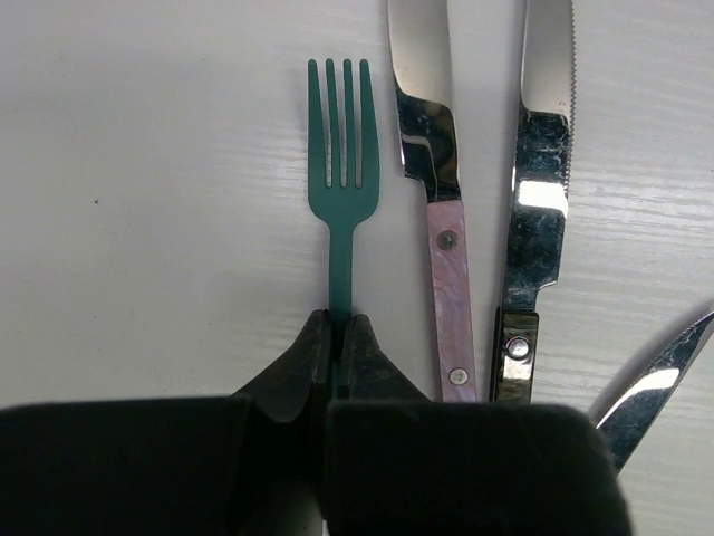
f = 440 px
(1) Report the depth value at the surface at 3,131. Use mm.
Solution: 146
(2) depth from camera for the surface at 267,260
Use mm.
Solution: 150
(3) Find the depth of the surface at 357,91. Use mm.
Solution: 136
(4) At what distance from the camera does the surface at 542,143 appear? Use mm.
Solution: 133
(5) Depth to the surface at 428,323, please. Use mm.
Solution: 151
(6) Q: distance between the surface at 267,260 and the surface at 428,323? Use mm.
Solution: 60
